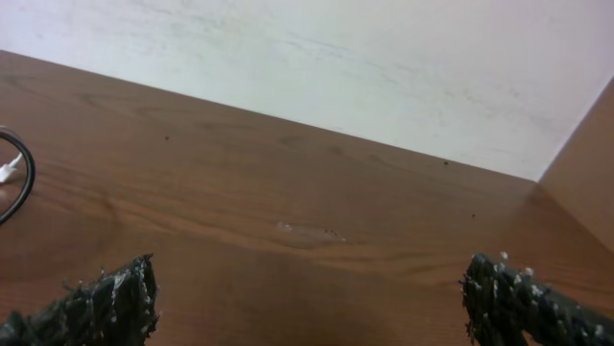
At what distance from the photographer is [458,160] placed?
25.39 inches

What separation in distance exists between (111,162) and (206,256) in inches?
7.17

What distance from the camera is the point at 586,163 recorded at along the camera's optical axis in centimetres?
56.5

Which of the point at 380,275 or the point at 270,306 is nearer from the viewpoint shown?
the point at 270,306

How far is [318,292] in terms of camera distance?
29.3 cm

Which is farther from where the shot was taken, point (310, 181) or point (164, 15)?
point (164, 15)

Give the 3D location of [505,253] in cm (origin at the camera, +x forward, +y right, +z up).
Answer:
(42.0, 27.4, -11.1)

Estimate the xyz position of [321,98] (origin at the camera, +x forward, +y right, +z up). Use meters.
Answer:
(0.589, 0.034, 0.138)

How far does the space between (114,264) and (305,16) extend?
1.494 feet

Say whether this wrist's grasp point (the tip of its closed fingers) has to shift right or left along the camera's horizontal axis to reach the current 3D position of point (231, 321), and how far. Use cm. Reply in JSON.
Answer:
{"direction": "left", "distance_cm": 5.8}

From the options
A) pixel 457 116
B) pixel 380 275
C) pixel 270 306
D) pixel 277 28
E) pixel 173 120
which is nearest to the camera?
pixel 270 306

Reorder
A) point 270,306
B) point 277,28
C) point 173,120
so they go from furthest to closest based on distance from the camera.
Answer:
point 277,28, point 173,120, point 270,306

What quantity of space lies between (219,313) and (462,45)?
558 mm

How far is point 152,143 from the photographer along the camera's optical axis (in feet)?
1.40

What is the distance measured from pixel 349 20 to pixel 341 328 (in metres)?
0.47

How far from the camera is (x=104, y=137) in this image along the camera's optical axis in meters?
0.41

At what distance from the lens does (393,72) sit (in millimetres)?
562

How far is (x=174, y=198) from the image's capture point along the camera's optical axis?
1.143 ft

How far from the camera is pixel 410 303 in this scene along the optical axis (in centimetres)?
30.9

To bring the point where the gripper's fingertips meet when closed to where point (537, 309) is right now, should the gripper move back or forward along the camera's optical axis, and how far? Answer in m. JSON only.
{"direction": "back", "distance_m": 0.030}

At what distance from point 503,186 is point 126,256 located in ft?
2.09

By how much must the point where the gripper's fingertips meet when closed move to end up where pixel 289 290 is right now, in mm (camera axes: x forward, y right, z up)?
(191, -13, -75)

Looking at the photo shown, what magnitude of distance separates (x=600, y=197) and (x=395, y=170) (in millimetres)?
351

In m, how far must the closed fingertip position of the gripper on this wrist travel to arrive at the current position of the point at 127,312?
0.05

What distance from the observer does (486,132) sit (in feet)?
2.01

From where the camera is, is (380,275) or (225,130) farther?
(225,130)

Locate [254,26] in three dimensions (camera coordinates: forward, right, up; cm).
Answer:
(53.0, -8.4, 24.8)
